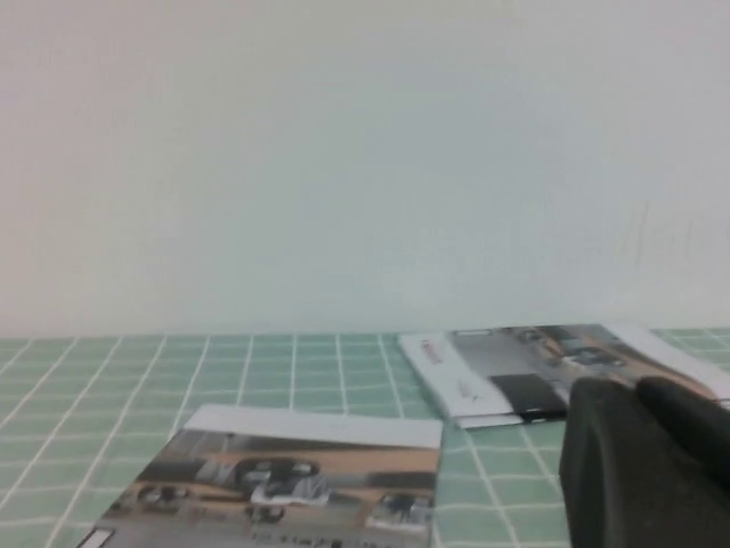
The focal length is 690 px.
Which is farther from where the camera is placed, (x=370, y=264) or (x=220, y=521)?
(x=370, y=264)

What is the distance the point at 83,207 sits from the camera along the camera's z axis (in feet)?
2.45

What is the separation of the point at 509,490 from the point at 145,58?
535 mm

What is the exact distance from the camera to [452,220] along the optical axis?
785 mm

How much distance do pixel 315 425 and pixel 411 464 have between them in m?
0.10

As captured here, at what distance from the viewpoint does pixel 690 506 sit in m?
0.07

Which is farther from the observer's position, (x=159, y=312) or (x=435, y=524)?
(x=159, y=312)

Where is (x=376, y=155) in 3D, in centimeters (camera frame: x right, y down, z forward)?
(2.0, -13.9, 75.4)

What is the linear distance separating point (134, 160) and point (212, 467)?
36.6 centimetres

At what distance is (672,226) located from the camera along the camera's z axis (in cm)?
81.1

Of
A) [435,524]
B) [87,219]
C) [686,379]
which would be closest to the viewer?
[435,524]

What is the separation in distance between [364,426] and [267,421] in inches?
3.28

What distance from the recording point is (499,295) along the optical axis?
820 millimetres

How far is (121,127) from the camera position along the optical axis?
723mm

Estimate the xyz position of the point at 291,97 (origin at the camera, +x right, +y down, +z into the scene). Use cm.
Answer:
(-7.0, -19.4, 72.6)

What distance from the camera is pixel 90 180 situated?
29.05 inches

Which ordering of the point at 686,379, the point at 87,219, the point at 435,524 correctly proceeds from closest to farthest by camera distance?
the point at 435,524, the point at 686,379, the point at 87,219

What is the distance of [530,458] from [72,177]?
53.8cm

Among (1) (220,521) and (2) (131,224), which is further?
(2) (131,224)

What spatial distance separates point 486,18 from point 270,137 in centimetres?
25.4

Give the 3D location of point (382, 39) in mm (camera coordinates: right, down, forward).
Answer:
(25, -250, 712)

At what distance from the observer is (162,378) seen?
0.68m

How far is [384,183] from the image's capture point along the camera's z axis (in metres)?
0.77
